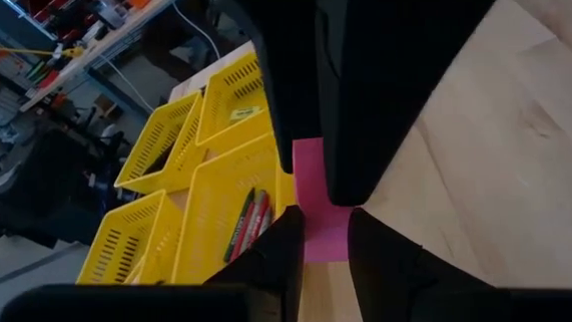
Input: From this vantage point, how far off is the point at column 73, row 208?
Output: 180.8 centimeters
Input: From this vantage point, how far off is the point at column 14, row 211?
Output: 173.0 centimeters
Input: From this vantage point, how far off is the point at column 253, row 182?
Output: 37.3 centimeters
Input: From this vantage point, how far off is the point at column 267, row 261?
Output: 6.9 centimeters
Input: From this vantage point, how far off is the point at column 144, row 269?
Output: 31.9 centimeters
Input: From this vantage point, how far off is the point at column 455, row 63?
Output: 32.9 centimeters
